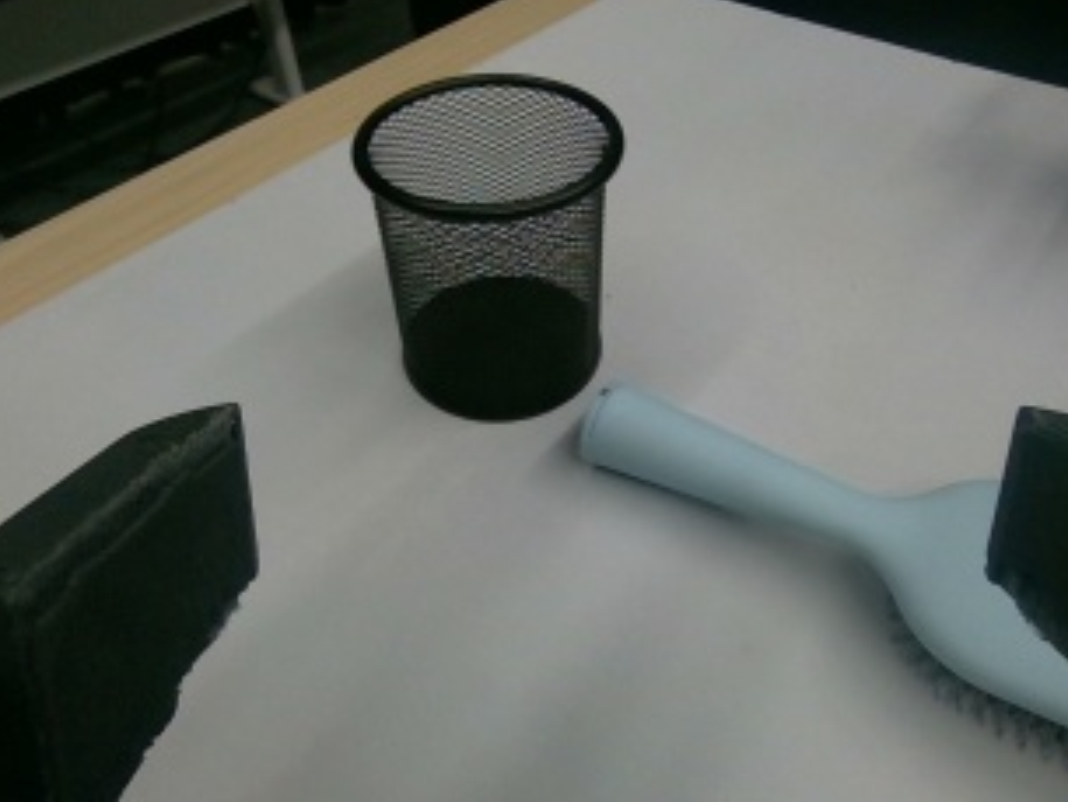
Suppose someone at the camera is told the cup is rightward of the hairbrush. Were they told the truth? no
If something struck the hairbrush on its right as seen in the photo, would the hairbrush move toward the middle or the edge of the frame? the middle
If this photo were flipped upside down, would the cup appear below the hairbrush? yes
